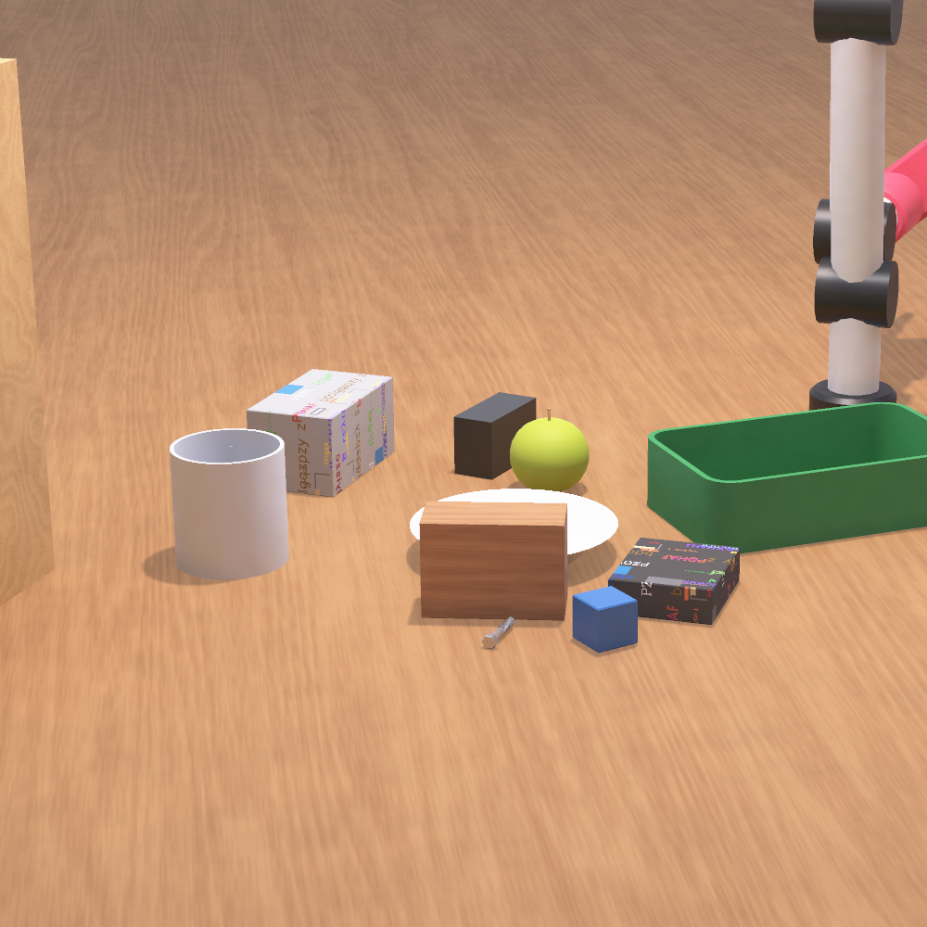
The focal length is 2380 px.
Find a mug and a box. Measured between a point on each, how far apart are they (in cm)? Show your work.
Mug: pixel (229, 503), depth ~ 170.4 cm
Box: pixel (679, 578), depth ~ 163.8 cm
Difference in the image plane ~ 32.0 cm
Depth difference = 170.4 - 163.8 = 6.6 cm
Distance = sqrt(difference in the image plane**2 + depth difference**2) = sqrt(32.0**2 + 6.6**2) = 32.7 cm
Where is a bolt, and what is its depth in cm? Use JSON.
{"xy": [497, 634], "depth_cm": 159.9}
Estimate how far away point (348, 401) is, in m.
1.910
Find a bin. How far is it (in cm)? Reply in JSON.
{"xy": [793, 495], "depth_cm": 175.6}
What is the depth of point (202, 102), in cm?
363.0
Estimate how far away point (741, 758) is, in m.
1.428
